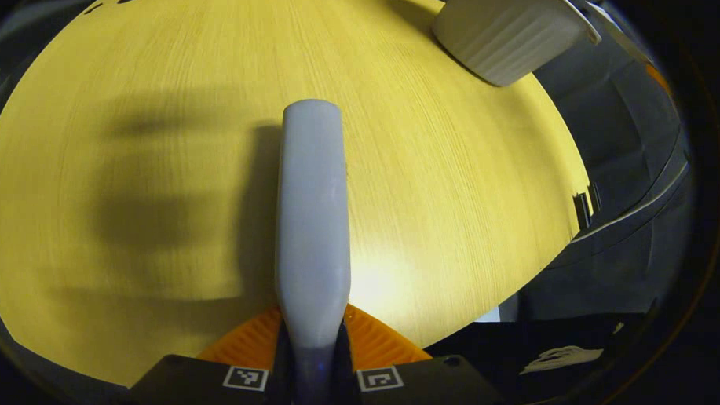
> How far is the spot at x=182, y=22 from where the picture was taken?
Depth: 15.2 cm.
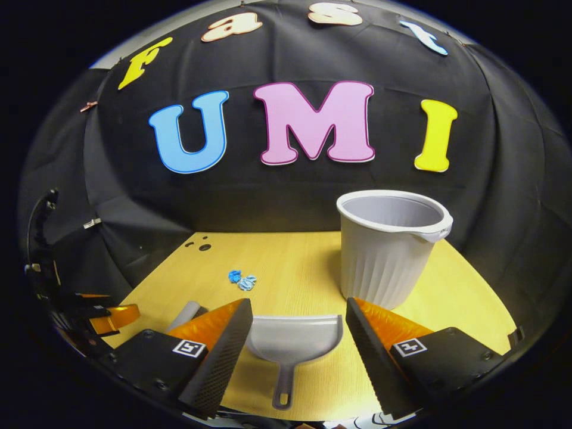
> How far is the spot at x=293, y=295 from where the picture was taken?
Depth: 43.4 cm.
